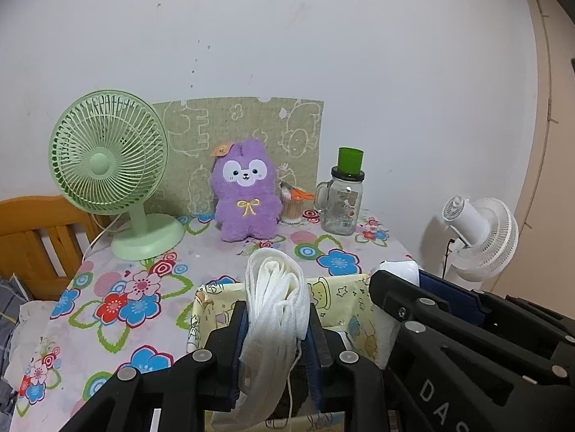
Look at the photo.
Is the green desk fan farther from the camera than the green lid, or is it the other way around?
That's the green lid.
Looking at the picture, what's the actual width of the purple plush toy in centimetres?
Around 12.4cm across.
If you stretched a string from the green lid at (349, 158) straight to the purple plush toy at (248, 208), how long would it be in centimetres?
My estimate is 22.5cm.
